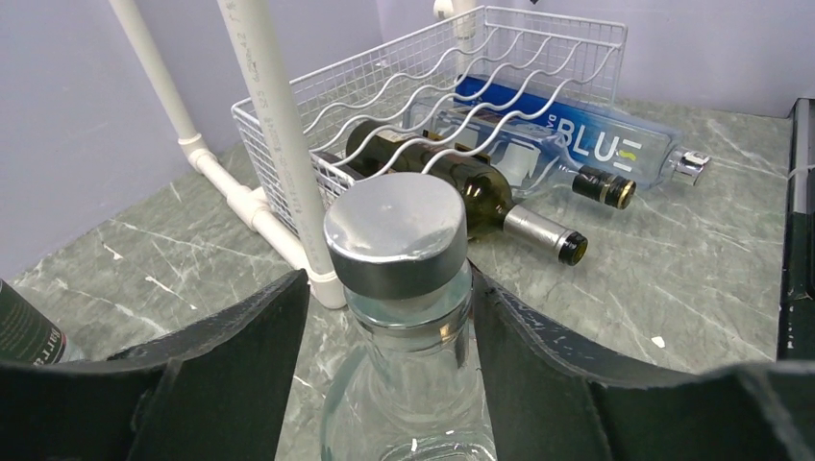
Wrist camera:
Which vertical edge of the frame is the closest one to the blue bottle located at (624, 144), right or left?

Right

If the amber wine bottle located at (477, 180) got shoved away from the blue bottle located at (624, 144), would it move to the right from the camera's view?

No

